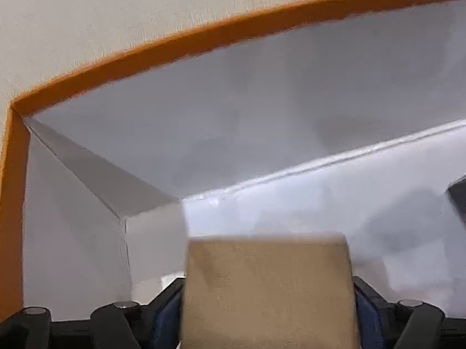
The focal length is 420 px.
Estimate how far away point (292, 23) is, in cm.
15.1
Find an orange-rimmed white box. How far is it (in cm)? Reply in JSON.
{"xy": [210, 38], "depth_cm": 14.9}
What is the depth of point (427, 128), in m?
0.234
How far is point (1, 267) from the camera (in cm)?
11.3
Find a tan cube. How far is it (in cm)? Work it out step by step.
Position in the image: (269, 316)
Endpoints: (181, 318), (356, 318)
Size in the image = 356 − 181 = 175 px
Actual size ≈ 5.0 cm
Depth = focal length × actual size ÷ size in the image = 420 × 5.0 ÷ 175 = 12.0 cm
